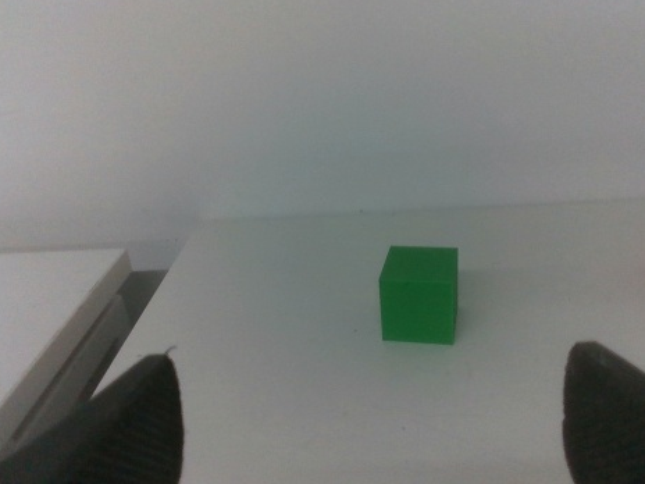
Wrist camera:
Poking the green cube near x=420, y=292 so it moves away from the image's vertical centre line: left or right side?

left

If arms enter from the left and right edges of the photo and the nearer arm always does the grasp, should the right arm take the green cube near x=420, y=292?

yes

